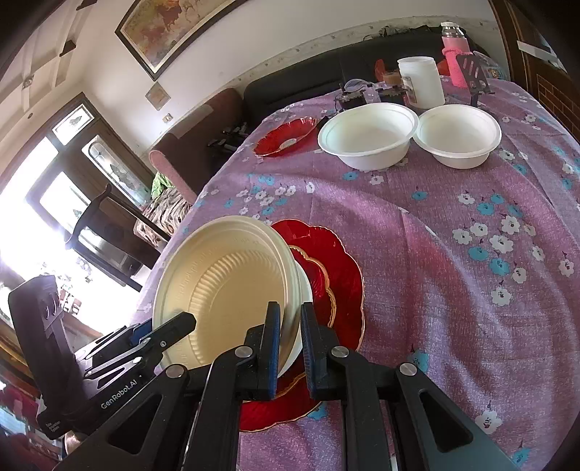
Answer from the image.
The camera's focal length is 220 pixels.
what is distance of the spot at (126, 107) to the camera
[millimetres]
around 1898 millimetres
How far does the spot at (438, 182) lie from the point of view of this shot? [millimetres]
around 222 millimetres
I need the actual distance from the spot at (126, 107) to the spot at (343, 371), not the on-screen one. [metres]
around 3.411 metres
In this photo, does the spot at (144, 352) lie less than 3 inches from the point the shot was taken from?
no
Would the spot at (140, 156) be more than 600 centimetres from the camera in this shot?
no
